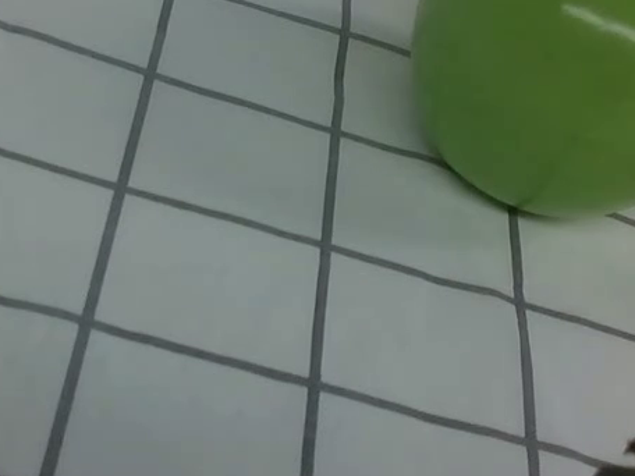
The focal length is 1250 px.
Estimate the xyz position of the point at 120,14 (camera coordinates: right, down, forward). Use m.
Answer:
(-0.049, -0.056, 0.312)

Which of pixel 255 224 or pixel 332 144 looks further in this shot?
pixel 332 144

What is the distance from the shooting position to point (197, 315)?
0.256m

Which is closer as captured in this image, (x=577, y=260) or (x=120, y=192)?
(x=120, y=192)

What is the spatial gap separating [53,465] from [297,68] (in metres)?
0.138

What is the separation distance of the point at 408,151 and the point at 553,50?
0.054 metres

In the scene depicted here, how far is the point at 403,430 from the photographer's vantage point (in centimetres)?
25.4

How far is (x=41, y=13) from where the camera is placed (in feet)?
0.989

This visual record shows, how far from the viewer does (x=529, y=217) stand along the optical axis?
1.028ft

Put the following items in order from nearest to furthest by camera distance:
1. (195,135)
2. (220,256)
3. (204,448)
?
(204,448) < (220,256) < (195,135)

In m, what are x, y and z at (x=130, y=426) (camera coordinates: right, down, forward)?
(-0.035, 0.035, 0.232)

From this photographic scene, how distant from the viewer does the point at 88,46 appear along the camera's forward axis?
30.0cm

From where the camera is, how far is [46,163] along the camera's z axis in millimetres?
269

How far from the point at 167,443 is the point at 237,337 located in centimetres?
3.2

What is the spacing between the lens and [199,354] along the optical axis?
0.817 ft

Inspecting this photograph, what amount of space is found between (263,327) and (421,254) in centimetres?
4.9

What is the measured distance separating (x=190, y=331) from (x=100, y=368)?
2.2 centimetres

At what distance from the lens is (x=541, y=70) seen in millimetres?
275

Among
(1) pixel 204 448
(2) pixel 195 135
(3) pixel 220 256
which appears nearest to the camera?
(1) pixel 204 448

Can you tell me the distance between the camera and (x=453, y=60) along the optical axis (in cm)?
28.8

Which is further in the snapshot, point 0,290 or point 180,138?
point 180,138

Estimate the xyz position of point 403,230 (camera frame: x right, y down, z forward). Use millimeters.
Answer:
(20, -2, 294)

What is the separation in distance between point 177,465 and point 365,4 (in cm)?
16.7
